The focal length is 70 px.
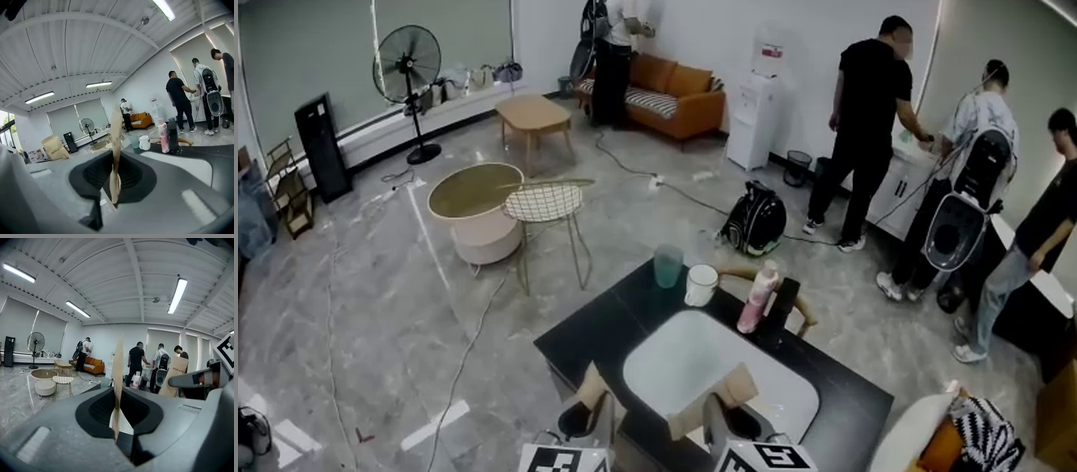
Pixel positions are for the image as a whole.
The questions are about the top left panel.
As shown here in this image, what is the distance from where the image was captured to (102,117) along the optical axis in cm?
468.0

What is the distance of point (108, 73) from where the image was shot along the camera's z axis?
2739 millimetres

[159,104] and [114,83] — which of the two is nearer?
[159,104]

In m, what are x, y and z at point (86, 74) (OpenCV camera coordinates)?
(-1.158, -1.642, 2.267)

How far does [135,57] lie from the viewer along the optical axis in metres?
2.225

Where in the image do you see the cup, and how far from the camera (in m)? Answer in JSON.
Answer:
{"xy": [134, 141], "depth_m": 0.563}

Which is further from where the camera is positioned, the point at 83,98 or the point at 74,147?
the point at 83,98

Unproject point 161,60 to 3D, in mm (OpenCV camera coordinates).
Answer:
(1684, -2152, 1918)

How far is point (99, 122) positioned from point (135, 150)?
4194mm

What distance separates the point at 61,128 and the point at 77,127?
0.995 m

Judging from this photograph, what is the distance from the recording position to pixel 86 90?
3654 millimetres

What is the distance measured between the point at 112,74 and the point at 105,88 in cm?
161.3

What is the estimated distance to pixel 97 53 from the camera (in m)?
1.543

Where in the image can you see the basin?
(183, 167)

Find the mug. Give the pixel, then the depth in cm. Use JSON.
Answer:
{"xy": [144, 143], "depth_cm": 46.3}

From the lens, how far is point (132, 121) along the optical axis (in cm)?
402.0

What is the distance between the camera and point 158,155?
0.388 m

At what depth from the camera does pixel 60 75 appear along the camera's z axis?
5.644 ft

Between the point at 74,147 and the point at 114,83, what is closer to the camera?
the point at 74,147

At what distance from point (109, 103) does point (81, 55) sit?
3653mm

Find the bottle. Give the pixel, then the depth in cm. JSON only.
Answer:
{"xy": [164, 136], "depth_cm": 35.3}
